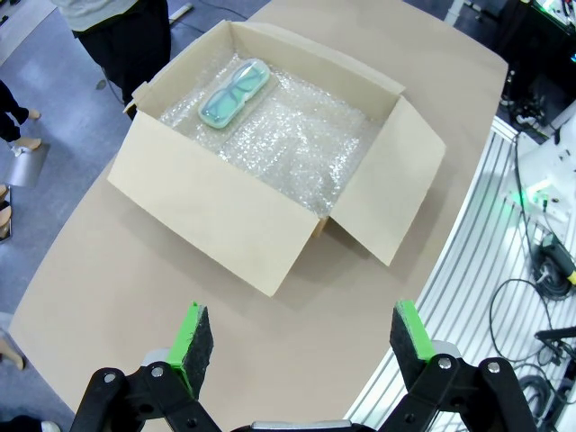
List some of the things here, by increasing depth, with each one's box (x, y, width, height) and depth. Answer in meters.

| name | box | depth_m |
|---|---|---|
| open cardboard box | [108, 22, 337, 274] | 0.439 |
| clear bubble wrap | [159, 54, 223, 164] | 0.557 |

